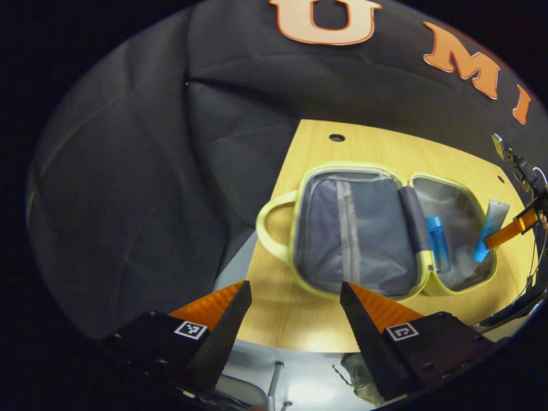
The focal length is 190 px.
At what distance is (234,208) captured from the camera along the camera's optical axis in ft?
3.306

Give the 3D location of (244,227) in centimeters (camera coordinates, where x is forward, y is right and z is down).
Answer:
(117.3, -19.4, 16.1)

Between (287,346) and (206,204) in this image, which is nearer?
(287,346)

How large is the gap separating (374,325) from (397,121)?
760 millimetres

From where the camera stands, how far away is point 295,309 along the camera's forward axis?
0.236 metres

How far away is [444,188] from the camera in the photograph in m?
0.291

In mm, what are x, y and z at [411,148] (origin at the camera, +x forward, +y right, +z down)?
(462, 460, -229)

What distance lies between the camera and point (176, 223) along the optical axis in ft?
2.338

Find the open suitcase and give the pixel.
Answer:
(355, 234)

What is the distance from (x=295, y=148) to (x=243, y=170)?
0.421 meters

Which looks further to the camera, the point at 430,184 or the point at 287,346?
the point at 430,184

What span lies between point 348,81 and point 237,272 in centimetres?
131.1

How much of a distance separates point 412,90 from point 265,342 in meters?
0.883

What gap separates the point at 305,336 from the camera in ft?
0.673

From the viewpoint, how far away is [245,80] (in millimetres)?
523

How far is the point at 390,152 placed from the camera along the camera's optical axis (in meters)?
0.454

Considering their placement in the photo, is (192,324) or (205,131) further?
(205,131)

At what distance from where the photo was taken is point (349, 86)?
18.19 inches
